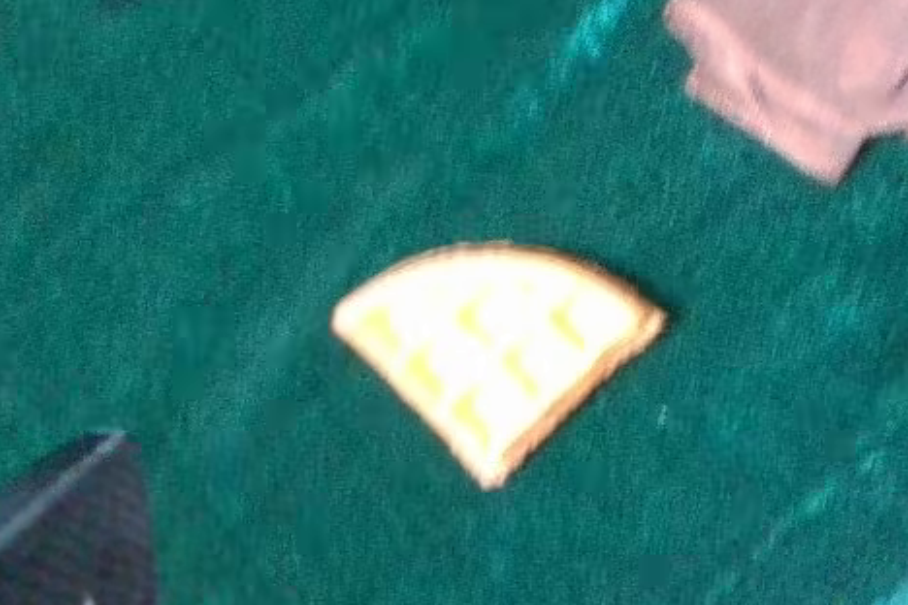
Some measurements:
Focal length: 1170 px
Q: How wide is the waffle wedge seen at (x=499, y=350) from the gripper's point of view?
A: 0.078 m
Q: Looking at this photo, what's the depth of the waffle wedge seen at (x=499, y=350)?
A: 0.413 m
